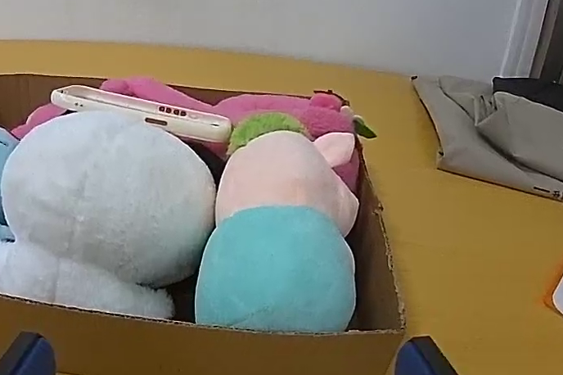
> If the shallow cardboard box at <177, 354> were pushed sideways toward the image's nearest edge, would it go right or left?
left
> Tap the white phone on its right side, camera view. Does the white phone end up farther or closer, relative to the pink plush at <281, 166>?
farther
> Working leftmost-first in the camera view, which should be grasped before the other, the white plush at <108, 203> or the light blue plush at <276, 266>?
the white plush
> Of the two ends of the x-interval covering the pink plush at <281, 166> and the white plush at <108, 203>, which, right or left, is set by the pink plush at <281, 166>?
right
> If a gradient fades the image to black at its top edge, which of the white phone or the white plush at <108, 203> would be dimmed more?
the white phone
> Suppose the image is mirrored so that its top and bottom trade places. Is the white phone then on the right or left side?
left
